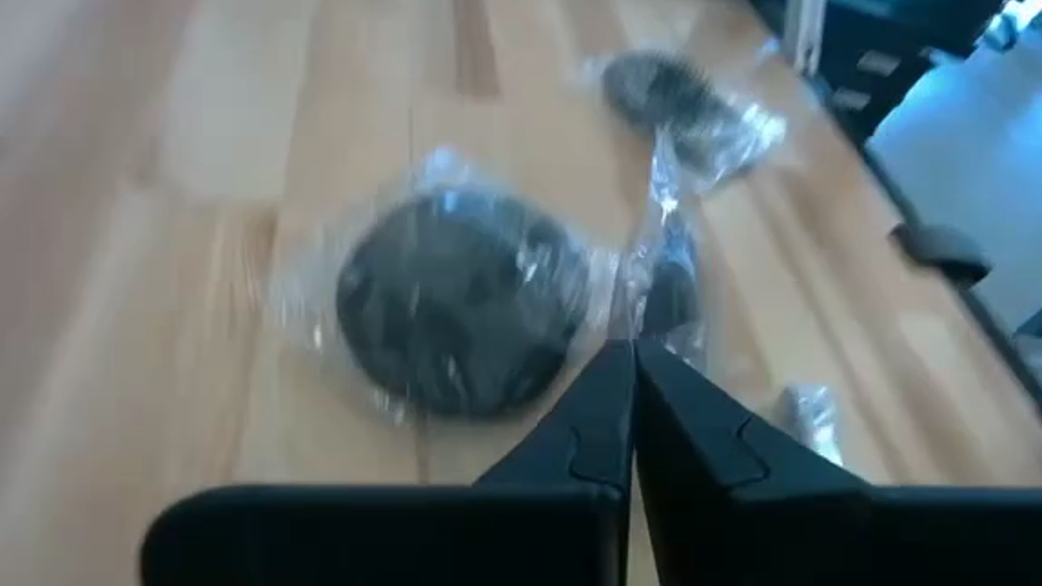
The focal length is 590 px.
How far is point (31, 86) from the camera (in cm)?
19.5
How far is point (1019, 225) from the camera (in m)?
2.315
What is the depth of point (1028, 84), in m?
3.598
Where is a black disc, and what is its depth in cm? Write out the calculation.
Pixel: (462, 298)
Edges: (354, 251), (568, 348)
Apparent size = sqrt((568 - 354)^2 + (348 - 251)^2) = 235 px
Real size ≈ 7.5 cm
Distance = focal length * real size / apparent size = 590 * 7.5 / 235 = 18.8 cm
